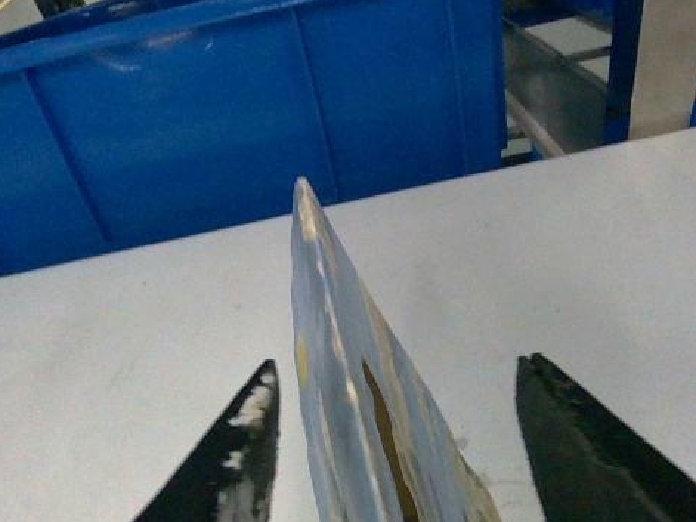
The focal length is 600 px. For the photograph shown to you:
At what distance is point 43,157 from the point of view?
0.43m

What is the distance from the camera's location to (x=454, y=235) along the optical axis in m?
0.34

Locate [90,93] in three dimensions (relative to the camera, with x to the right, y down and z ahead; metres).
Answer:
(-0.179, -0.116, 0.409)

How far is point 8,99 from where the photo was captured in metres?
0.41

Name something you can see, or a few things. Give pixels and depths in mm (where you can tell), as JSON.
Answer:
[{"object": "white table", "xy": [70, 380], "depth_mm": 322}, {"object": "flower gift bag", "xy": [380, 439]}]

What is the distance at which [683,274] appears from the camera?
28.9cm

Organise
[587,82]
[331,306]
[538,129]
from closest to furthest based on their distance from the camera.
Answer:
[331,306], [587,82], [538,129]

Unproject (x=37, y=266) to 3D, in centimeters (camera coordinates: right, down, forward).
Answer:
(-25.3, 0.5, 48.4)

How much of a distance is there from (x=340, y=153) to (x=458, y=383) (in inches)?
8.80

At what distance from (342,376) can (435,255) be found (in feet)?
0.80

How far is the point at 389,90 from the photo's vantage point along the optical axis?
41.5cm

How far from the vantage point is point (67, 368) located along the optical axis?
1.082 feet

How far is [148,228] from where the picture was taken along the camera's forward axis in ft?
1.53

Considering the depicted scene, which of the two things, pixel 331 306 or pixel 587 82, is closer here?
pixel 331 306

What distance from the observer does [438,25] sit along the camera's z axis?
0.39 metres

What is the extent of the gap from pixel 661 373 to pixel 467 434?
0.284ft

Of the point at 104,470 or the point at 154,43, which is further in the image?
the point at 154,43
